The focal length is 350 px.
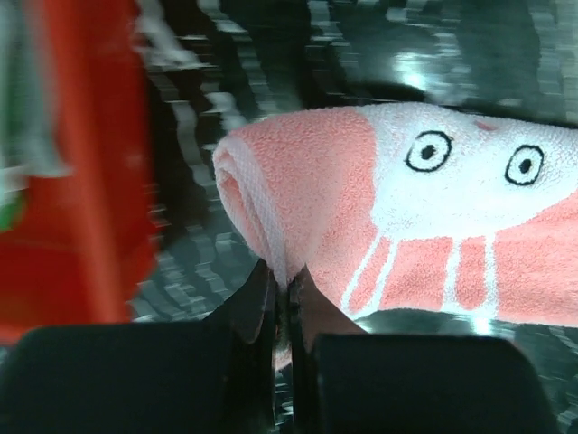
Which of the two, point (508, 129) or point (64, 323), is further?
point (64, 323)

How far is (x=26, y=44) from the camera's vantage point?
180 millimetres

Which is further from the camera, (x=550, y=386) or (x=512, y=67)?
(x=550, y=386)

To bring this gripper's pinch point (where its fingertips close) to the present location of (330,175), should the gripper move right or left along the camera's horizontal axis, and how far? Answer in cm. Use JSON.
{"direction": "right", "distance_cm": 1.9}

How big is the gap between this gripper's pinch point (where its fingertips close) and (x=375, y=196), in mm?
63

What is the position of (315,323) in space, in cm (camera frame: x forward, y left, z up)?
(7.8, -0.6, -2.3)

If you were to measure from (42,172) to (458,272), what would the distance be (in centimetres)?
26.3

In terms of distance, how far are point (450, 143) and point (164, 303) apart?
0.779 feet

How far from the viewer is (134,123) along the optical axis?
0.649 feet

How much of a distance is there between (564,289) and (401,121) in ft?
0.47

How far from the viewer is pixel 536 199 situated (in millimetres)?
187

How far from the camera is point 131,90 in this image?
191 millimetres

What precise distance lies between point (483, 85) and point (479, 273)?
10.5cm

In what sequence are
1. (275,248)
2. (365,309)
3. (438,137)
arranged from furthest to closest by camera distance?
(365,309)
(438,137)
(275,248)

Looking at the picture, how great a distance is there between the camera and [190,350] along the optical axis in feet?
0.10

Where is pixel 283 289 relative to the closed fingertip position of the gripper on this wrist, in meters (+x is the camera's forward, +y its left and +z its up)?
(-0.042, 0.000, -0.002)

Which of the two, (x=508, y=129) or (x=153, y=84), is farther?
(x=153, y=84)

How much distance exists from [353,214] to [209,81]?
0.366 ft

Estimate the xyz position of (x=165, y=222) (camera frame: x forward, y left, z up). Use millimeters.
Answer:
(249, 88, -2)

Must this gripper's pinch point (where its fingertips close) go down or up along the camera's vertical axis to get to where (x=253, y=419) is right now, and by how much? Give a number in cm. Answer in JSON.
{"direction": "down", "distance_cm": 1.8}

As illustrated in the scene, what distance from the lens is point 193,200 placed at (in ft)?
0.78

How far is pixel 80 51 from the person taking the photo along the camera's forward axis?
134 mm

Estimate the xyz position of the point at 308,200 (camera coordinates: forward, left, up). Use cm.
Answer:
(14.6, -0.7, 0.8)

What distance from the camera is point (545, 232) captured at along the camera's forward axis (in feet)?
0.65

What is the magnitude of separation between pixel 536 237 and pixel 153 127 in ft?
0.77

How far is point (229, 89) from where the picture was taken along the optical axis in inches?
7.92

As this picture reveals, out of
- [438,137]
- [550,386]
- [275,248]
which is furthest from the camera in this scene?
[550,386]
